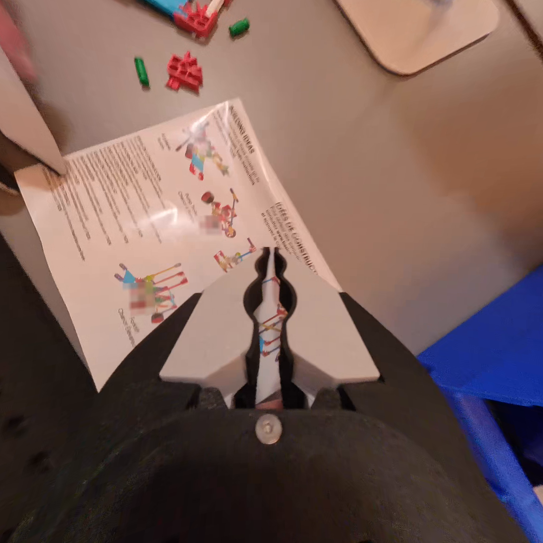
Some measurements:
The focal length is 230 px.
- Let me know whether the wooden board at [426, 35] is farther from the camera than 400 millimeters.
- No.
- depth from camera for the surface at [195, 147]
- Approximately 163 millimeters.
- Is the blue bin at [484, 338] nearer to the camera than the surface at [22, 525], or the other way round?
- The surface at [22, 525].
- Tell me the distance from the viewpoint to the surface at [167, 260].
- Approximately 150 millimeters.
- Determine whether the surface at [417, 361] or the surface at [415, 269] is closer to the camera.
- The surface at [417, 361].
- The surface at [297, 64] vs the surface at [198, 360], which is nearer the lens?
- The surface at [198, 360].
